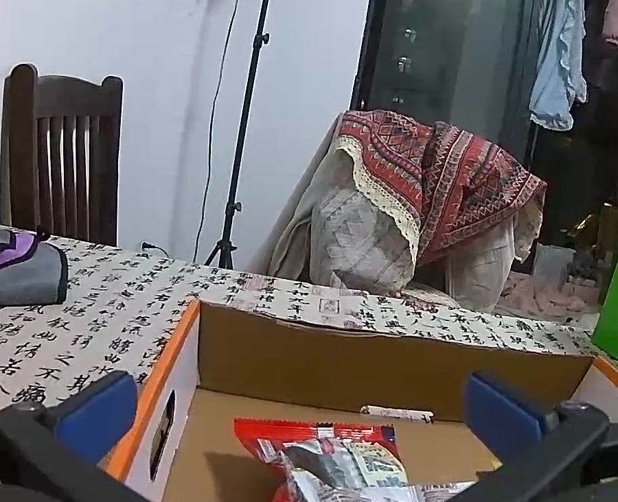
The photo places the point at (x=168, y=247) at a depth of 1822 millimetres.
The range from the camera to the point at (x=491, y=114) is 1944 millimetres.
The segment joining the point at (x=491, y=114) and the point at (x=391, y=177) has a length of 1057 millimetres.
